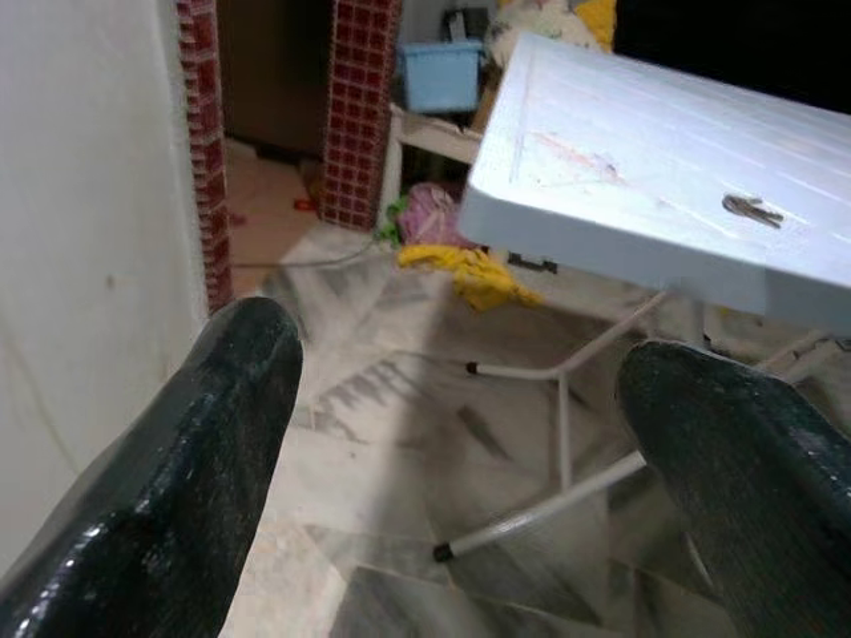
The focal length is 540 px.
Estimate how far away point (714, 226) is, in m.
0.414
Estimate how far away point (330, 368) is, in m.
1.191
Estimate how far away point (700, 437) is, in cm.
7.8
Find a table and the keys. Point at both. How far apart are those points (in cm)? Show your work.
Table: at (637, 145), depth: about 54.9 cm
Keys: at (753, 208), depth: about 46.7 cm
Offset across the image: about 10.6 cm
Depth offset = 54.9 - 46.7 = 8.2 cm
Straight-line distance = sqrt(offset across the image^2 + depth offset^2) = sqrt(10.6^2 + 8.2^2) = 13.4 cm
